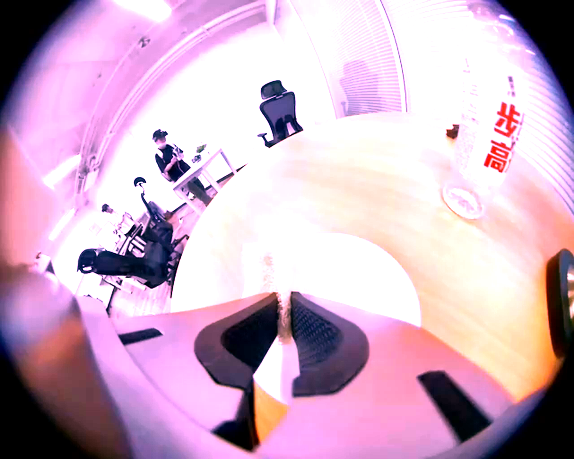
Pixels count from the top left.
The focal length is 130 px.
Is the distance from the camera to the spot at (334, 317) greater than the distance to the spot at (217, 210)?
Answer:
No
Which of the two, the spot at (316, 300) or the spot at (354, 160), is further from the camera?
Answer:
The spot at (354, 160)
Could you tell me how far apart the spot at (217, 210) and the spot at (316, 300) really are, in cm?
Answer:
Around 31.9cm
